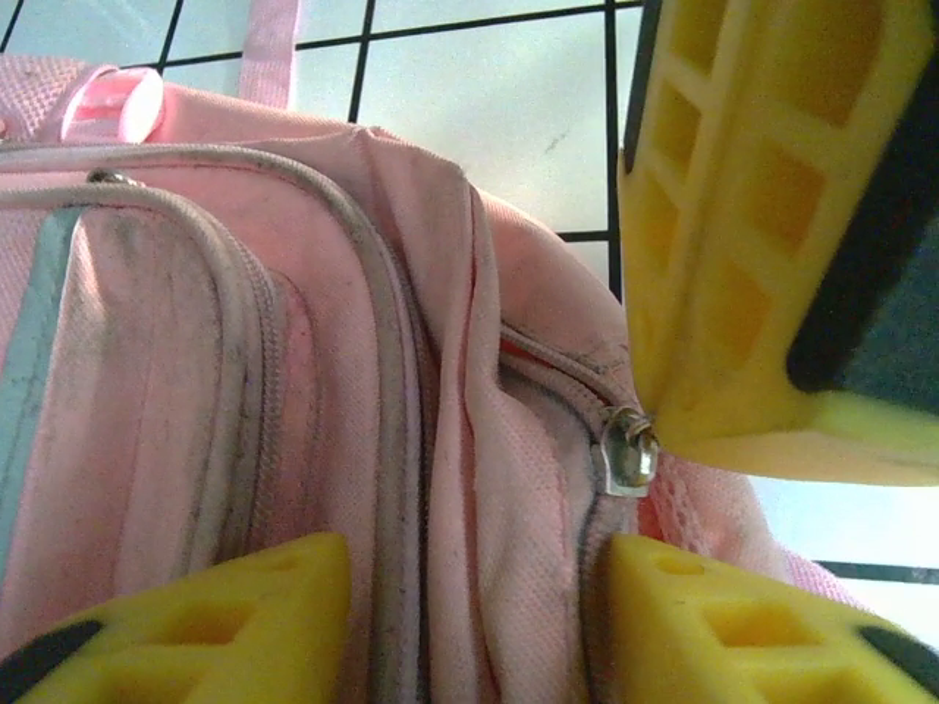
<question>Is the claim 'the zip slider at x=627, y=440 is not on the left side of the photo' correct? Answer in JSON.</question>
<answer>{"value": "yes"}</answer>
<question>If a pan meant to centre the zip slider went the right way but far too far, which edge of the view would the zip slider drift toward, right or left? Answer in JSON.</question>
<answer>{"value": "left"}</answer>
